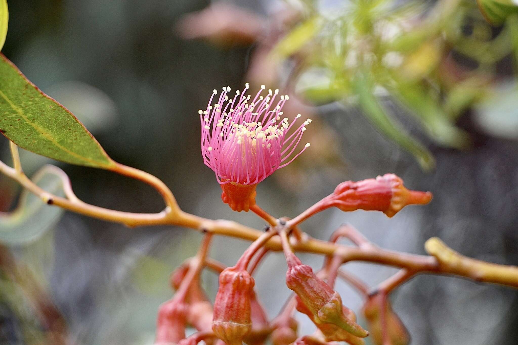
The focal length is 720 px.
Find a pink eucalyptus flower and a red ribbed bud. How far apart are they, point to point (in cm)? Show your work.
Pink eucalyptus flower: at (247, 141), depth ≈ 20.5 cm
Red ribbed bud: at (378, 195), depth ≈ 21.0 cm
Difference in the image plane ≈ 4.1 cm
Depth difference = 21.0 − 20.5 = 0.5 cm
Straight-line distance = √(difference in the image plane² + depth difference²) = √(4.1² + 0.5²) = 4.1 cm
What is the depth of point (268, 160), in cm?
20.6
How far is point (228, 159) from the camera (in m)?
0.205
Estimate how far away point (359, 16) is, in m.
0.307
